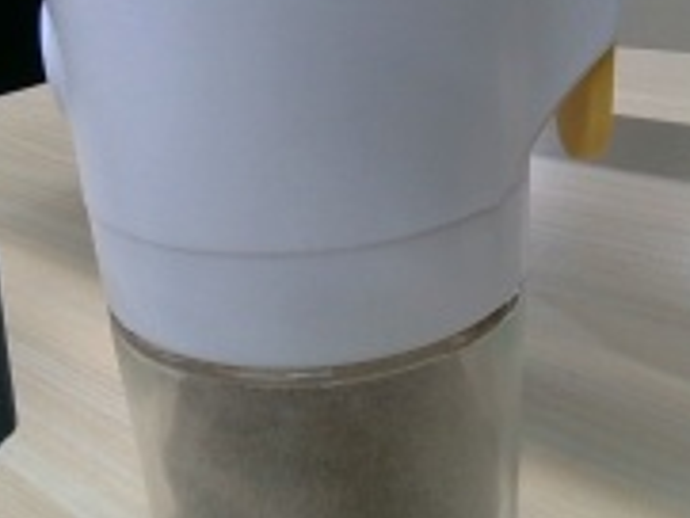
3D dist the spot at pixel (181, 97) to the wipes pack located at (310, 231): No wipes pack visible.
line length the spot at pixel (611, 203) to the shaker located at (325, 287): 13.0in.
